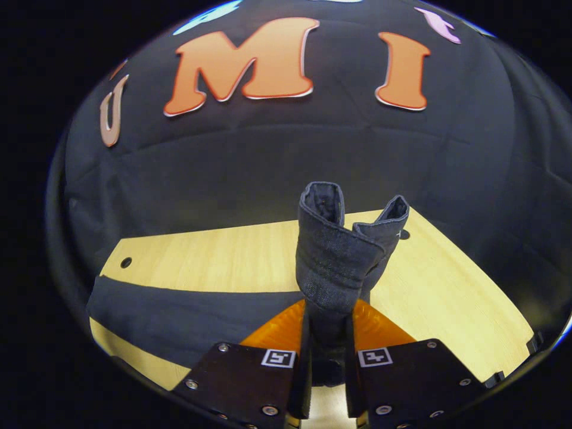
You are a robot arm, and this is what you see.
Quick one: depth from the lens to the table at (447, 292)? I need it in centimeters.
24.8 centimetres
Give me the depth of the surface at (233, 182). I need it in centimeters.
47.2 centimetres
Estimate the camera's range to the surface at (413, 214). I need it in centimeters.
51.5 centimetres
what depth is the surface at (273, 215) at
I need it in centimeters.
54.4 centimetres
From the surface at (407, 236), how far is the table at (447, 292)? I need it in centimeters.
21.1 centimetres
